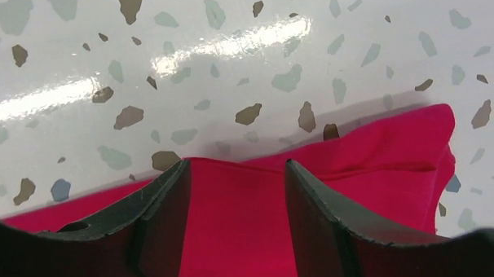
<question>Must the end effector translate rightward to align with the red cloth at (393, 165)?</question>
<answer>Yes</answer>
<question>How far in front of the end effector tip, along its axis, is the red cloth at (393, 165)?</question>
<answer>Roughly 1.1 in</answer>
